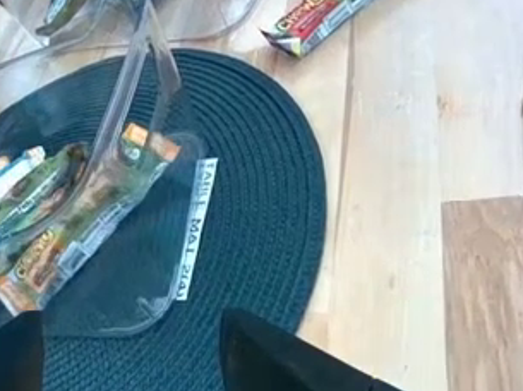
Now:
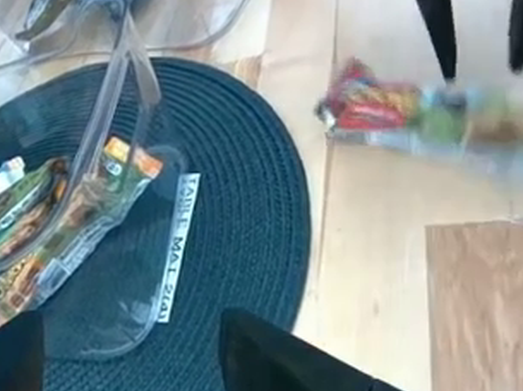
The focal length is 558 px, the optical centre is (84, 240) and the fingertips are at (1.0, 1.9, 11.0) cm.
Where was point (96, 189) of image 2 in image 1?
[115, 173]
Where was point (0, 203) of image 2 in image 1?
[21, 188]
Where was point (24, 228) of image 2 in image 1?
[45, 212]
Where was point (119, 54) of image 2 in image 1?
[138, 39]
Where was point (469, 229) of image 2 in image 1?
[484, 205]
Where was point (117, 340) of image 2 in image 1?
[136, 317]
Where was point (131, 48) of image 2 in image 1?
[151, 33]
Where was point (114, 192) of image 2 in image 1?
[132, 176]
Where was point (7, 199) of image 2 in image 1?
[27, 184]
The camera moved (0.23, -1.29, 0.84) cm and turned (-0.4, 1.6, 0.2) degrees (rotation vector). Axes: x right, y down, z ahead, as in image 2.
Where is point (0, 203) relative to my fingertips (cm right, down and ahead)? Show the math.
Same point in image 1: (21, 188)
Lens distortion: small
Corrected for the turn = (21, 188) rotated by (0.4, -1.6, -0.2) degrees = (5, 184)
Shift in y = 184 − 203 = -19 px
Pixels from centre = 184 − 240 = -56 px
Depth = (focal length × move down − pixels from centre × move ahead) ÷ shift = (558 × (-1.29) − (-56) × 0.84) ÷ (-19) = (-719.82 − (-47.04)) ÷ (-19) = -672.78 ÷ (-19) = 35.4 cm
Right of the camera = (x − centre x) × depth ÷ focal length = (0 − 84) × 35.4 ÷ 558 = -5.3 cm
Down from the camera = (y − centre y) × depth ÷ focal length = (203 − 240) × 35.4 ÷ 558 = -2.3 cm
Offset = (right, down, depth) − fingertips = (-5.3, -2.3, 35.4) − (1.0, 1.9, 11.0) = (-6.3, -4.2, 24.4) cm
Is that point where the fingertips would close? no
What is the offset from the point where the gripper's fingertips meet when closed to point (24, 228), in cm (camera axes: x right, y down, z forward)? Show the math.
Same point in image 1: (45, 212)
Lens distortion: small
Corrected for the turn = (45, 212) rotated by (0.4, -1.6, -0.2) degrees = (29, 208)
Shift in y = 208 − 228 = -20 px
Pixels from centre = 208 − 240 = -32 px
Depth = (focal length × move down − pixels from centre × move ahead) ÷ shift = (558 × (-1.29) − (-32) × 0.84) ÷ (-20) = (-719.82 − (-26.88)) ÷ (-20) = -692.94 ÷ (-20) = 34.6 cm
Right of the camera = (x − centre x) × depth ÷ focal length = (24 − 84) × 34.6 ÷ 558 = -3.7 cm
Down from the camera = (y − centre y) × depth ÷ focal length = (228 − 240) × 34.6 ÷ 558 = -0.7 cm
Offset = (right, down, depth) − fingertips = (-3.7, -0.7, 34.6) − (1.0, 1.9, 11.0) = (-4.7, -2.6, 23.6) cm
Is that point where the fingertips would close? no
